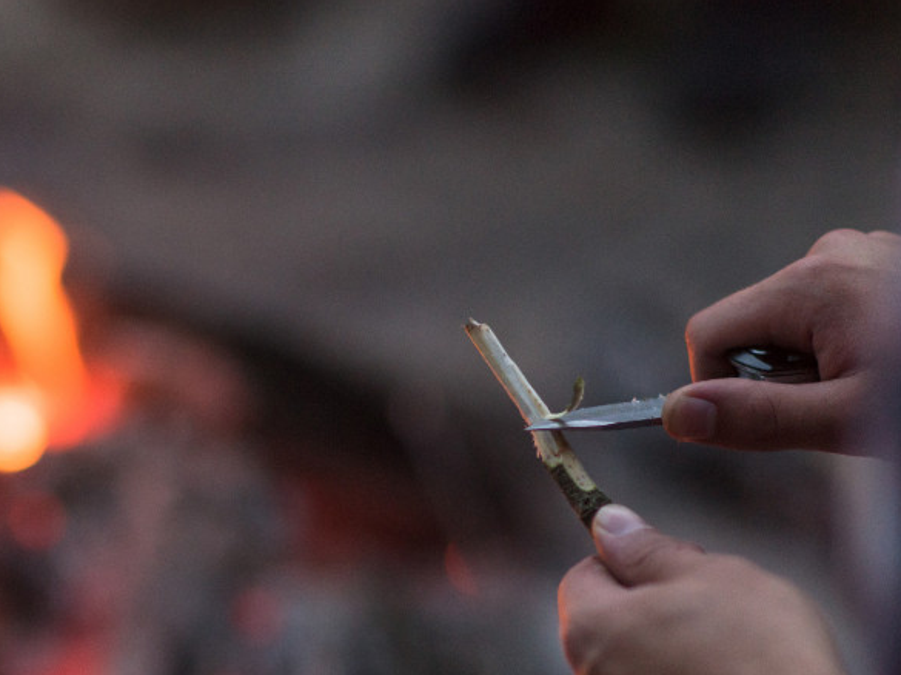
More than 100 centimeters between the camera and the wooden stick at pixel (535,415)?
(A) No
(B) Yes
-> (A) No
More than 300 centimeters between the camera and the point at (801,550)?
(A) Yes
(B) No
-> (B) No
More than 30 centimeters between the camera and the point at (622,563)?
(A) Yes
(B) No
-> (A) Yes
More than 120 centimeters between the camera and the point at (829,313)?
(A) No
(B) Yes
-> (A) No
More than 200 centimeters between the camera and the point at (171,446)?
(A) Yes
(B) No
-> (B) No
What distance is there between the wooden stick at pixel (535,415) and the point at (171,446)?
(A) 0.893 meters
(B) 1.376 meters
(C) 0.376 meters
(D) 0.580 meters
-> (A) 0.893 meters
